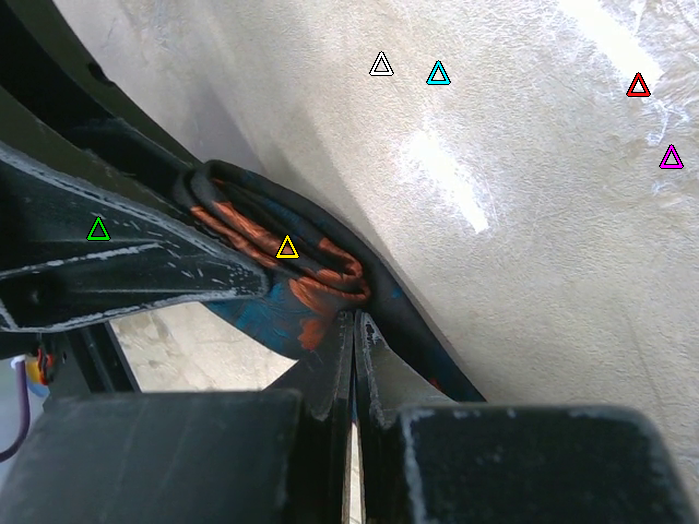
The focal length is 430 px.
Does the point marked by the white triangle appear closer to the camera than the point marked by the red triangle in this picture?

no

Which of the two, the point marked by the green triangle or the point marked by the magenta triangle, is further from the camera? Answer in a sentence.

The point marked by the green triangle is the farther one.

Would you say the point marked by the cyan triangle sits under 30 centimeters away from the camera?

yes

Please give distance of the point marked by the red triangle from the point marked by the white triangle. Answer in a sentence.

They're about 7.6 centimeters apart.

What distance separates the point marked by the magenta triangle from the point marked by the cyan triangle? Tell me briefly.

~6.8 centimeters

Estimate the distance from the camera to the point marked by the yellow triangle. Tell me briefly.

Estimated at 13.9 centimeters.

